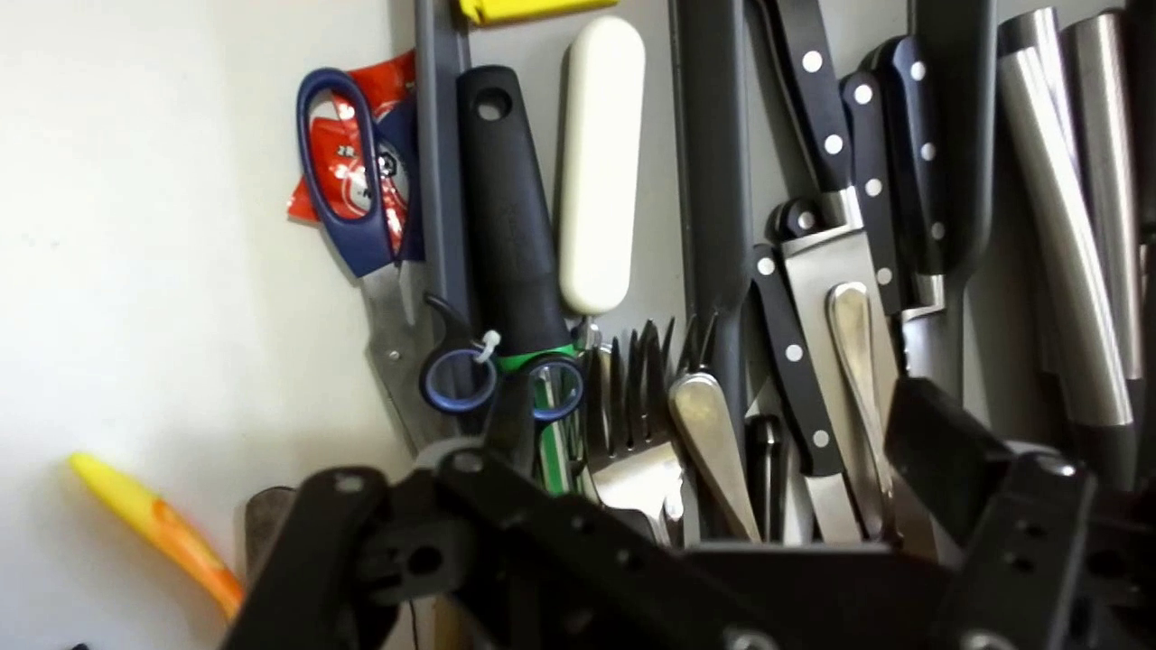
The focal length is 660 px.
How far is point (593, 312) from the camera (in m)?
0.26
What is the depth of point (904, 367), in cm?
29.2
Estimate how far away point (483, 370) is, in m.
0.24
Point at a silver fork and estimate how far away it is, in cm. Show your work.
Position in the image: (632, 459)
Opposite edges: (587, 447), (670, 432)
Span in pixels = √((670 − 587)² + (447 − 432)²) = 84 px
Physical span ≈ 3.8 cm
Distance = focal length × physical span ÷ span in pixels = 660 × 3.8 ÷ 84 = 29.9 cm
